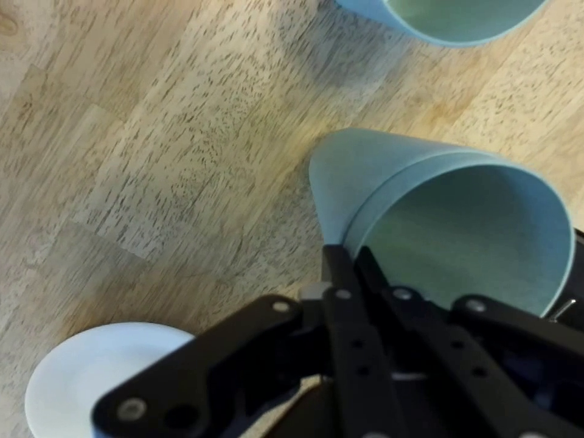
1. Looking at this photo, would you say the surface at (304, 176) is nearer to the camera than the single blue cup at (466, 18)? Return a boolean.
False
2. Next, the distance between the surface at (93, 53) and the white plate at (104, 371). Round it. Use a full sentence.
The segment joining the surface at (93, 53) and the white plate at (104, 371) has a length of 25 centimetres.
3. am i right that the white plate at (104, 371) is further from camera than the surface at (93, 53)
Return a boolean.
True
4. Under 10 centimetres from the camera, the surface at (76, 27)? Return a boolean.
False
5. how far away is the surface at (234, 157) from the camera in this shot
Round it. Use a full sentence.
The camera is separated from the surface at (234, 157) by 31 centimetres.
